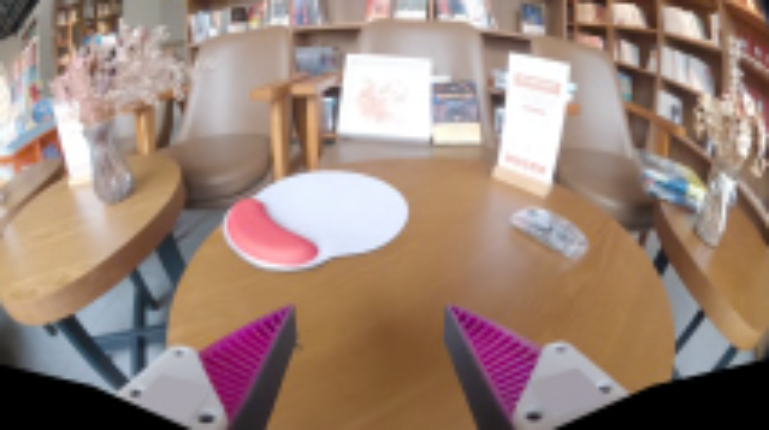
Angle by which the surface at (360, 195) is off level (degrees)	0°
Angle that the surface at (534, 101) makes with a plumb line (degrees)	1°
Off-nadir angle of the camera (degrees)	57°
